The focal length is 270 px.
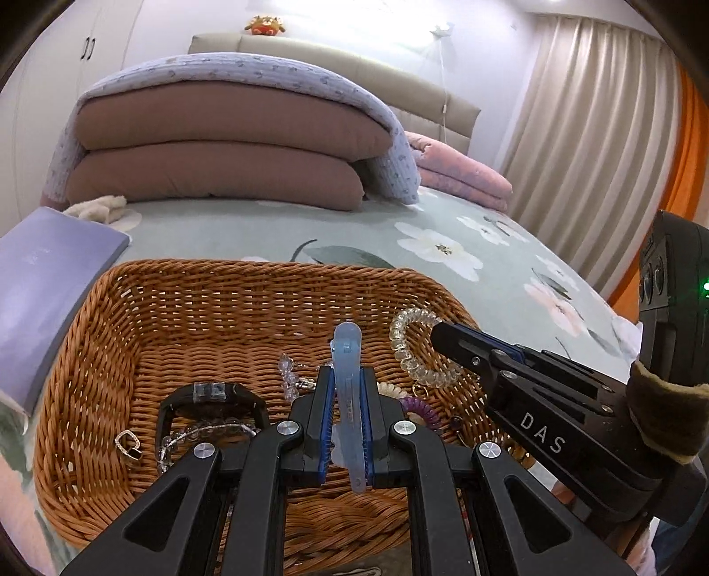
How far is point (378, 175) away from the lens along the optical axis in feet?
1.948

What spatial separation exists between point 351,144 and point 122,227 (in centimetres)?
43.1

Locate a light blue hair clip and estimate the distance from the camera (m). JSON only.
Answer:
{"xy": [348, 381], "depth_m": 0.112}

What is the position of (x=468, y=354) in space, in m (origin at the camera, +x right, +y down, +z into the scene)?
(0.062, 0.027, 0.132)

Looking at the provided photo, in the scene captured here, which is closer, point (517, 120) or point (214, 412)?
point (214, 412)

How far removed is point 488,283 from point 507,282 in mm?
72

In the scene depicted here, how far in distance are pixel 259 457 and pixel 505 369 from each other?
10.3 cm

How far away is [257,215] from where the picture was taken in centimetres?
41.2

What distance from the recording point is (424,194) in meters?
0.923

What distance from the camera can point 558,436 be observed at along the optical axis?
0.186 feet

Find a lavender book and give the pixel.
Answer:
(40,284)

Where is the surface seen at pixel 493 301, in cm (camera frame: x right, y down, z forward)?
(23.3, -0.2, 39.7)

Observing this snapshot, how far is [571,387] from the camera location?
11.3 cm

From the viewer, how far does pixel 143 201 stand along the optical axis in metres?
0.363

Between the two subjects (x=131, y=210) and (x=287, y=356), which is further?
(x=131, y=210)

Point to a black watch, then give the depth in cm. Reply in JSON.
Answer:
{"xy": [213, 399], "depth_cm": 10.8}

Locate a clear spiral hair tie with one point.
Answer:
(408,358)

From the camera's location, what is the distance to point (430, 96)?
4.292 feet

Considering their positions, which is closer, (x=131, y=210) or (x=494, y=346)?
(x=494, y=346)

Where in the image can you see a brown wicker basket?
[102,337]

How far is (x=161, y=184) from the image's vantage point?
35.4 centimetres

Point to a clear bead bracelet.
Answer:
[200, 432]

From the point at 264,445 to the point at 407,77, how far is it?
1.855 metres
